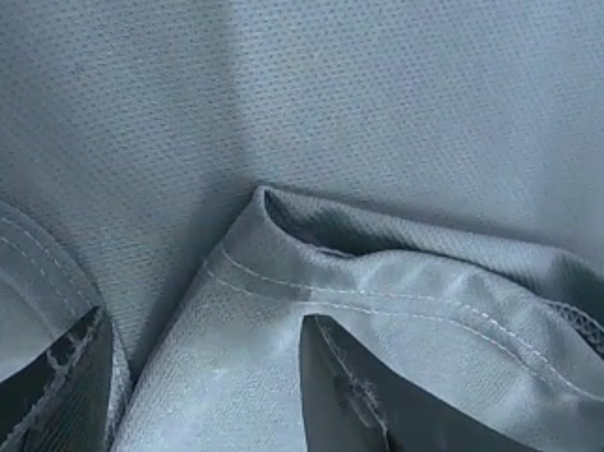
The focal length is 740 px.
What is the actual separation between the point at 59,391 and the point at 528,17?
119mm

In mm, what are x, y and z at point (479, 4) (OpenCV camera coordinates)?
(35, -44, 150)

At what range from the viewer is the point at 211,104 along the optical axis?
135mm

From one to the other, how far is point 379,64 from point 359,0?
0.047ft

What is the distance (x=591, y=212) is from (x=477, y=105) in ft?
0.178

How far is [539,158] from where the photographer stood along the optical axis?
7.03 inches

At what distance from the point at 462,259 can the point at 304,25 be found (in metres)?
0.078

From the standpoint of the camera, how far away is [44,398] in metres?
0.093

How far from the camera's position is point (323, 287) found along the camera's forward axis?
164 millimetres

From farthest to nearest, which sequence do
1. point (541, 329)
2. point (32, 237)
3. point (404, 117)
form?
point (541, 329) → point (404, 117) → point (32, 237)

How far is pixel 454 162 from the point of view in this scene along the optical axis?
0.551 ft

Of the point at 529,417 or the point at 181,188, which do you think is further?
the point at 529,417

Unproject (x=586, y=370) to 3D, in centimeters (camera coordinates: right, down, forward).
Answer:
(7.5, 3.8, 20.3)

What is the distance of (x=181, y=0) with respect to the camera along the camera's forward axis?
0.405 ft

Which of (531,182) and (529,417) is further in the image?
(529,417)

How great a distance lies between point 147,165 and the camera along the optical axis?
13.6 cm

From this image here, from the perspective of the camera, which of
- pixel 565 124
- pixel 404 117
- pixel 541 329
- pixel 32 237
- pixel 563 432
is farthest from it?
pixel 563 432

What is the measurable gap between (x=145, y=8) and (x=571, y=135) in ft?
0.351

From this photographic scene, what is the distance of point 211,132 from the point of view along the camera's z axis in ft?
0.454

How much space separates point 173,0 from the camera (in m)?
0.123

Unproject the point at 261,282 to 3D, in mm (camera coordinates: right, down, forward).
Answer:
(-9, 12, 159)

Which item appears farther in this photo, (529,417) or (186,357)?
(529,417)
